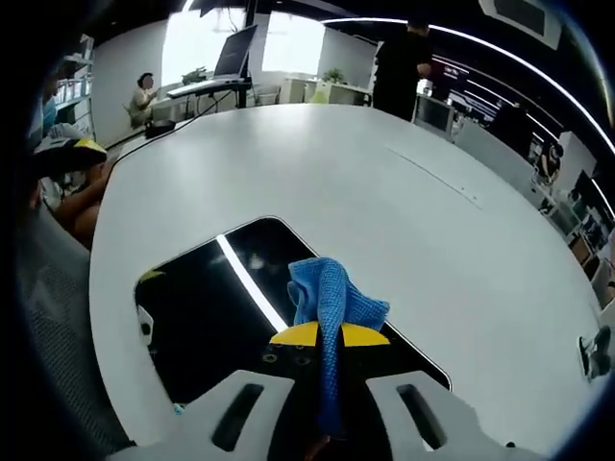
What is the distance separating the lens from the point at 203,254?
153 millimetres

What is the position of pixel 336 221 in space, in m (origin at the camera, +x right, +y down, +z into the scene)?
(0.018, -0.012, 0.211)

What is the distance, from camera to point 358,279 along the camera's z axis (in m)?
0.163

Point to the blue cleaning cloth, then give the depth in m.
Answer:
(330,305), 0.109 m

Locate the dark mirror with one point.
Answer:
(206,317)

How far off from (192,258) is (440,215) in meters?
0.310

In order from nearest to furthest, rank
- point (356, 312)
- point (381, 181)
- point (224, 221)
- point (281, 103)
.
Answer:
point (356, 312)
point (224, 221)
point (381, 181)
point (281, 103)

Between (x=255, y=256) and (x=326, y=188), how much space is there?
13.6 centimetres

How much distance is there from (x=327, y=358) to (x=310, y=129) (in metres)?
0.478

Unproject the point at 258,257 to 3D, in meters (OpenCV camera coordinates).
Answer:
(-0.050, 0.020, 0.160)

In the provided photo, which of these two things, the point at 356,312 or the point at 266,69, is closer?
the point at 356,312

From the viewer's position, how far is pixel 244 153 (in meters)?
0.303

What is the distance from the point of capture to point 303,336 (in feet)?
0.281

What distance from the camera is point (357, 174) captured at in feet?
0.981

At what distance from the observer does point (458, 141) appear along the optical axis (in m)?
0.744

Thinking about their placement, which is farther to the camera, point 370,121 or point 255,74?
point 255,74

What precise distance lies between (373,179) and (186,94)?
2.227 feet

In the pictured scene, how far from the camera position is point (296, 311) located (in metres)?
0.129

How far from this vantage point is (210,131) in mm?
384
